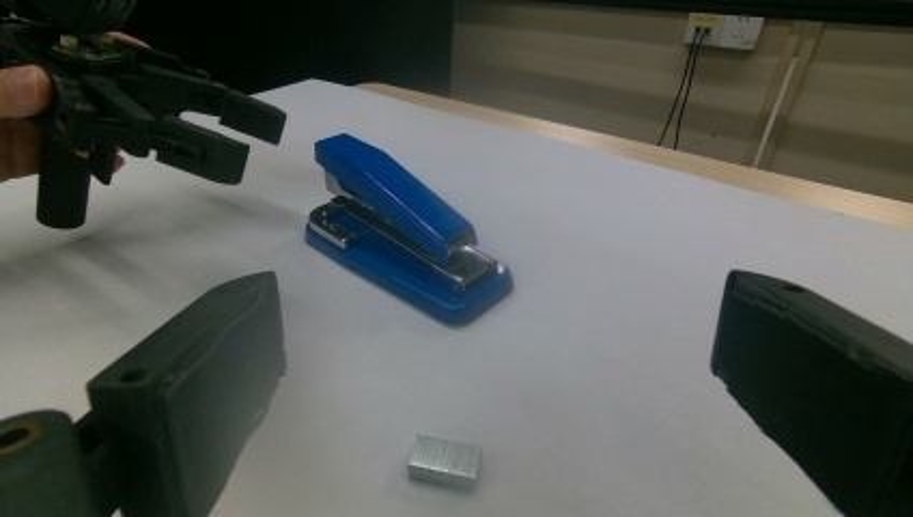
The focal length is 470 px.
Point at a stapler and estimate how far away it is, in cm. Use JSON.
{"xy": [405, 227], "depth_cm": 24.1}
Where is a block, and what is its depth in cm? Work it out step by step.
Position in the image: (444, 459)
Opposite edges: (410, 456), (480, 470)
Size in the image = √((480 - 410)² + (470 - 456)²) = 71 px
Physical size ≈ 2.4 cm
Depth = focal length × physical size / size in the image = 470 × 2.4 / 71 = 15.9 cm
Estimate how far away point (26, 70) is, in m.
0.21
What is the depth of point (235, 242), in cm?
29.3
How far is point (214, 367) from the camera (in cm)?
6.7
